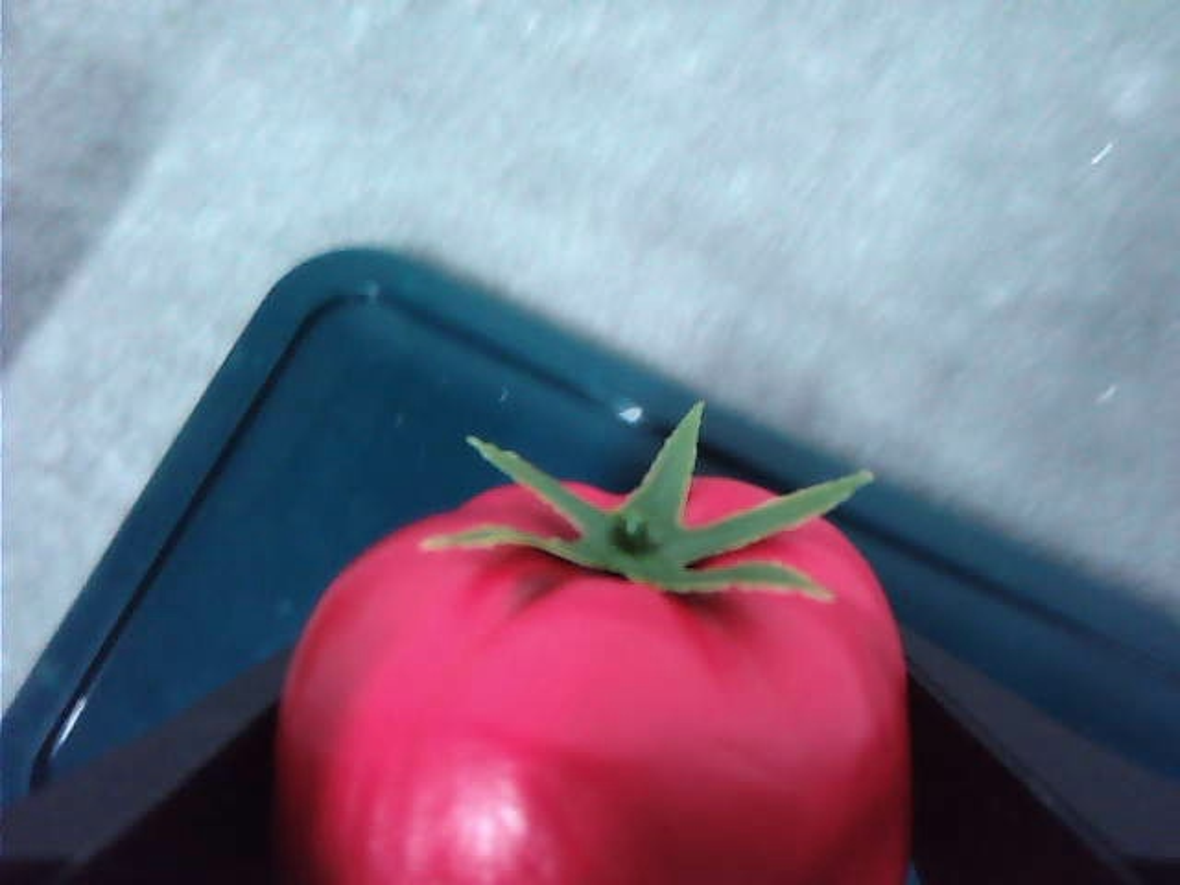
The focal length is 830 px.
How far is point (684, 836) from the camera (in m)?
0.064
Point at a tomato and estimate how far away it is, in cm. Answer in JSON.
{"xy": [509, 710], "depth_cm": 6.5}
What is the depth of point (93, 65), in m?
0.216
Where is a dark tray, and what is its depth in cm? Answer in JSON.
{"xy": [321, 441], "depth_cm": 18.5}
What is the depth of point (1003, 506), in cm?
17.1
